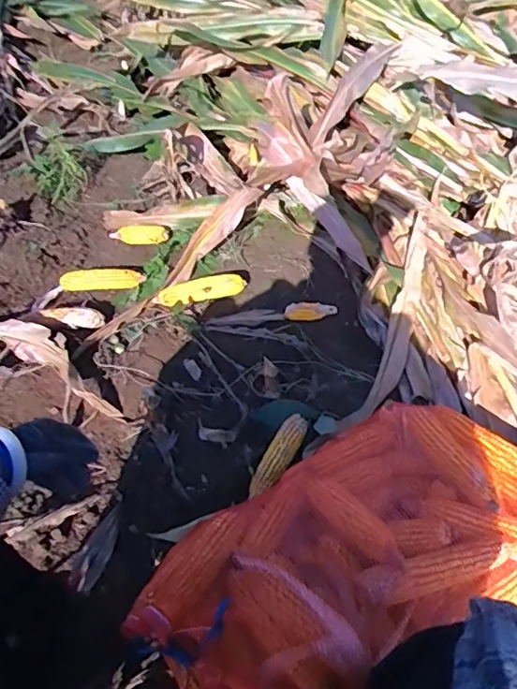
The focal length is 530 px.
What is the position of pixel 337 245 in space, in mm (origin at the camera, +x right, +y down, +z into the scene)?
(200, -250, 1349)

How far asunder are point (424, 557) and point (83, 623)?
0.545m

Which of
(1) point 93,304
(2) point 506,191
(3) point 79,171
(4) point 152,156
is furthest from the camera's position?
(4) point 152,156

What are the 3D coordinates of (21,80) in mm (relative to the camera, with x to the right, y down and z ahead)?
(-1040, -1159, 2340)

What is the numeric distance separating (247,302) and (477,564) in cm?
76.7

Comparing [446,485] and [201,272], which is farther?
[201,272]

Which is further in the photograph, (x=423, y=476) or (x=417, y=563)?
(x=423, y=476)

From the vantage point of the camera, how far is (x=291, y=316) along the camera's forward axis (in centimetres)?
124.6

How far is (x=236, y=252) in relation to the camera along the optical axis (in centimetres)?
145.4

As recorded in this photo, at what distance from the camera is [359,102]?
163.1 cm

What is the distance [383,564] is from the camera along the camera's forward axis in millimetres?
741

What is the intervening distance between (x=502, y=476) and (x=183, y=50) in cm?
200.7

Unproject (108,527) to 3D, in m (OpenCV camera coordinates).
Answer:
(-0.269, 0.328, 0.957)

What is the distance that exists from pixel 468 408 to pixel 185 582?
639 mm

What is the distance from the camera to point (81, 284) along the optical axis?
135.6 cm

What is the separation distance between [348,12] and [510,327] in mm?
1559

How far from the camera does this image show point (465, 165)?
145.8cm

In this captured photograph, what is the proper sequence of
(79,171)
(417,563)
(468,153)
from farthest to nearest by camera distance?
1. (79,171)
2. (468,153)
3. (417,563)

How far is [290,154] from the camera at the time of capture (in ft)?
4.324

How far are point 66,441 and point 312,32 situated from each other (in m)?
1.831

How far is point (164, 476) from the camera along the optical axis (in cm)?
100.2

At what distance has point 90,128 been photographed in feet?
6.662

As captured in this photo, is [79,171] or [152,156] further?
[152,156]
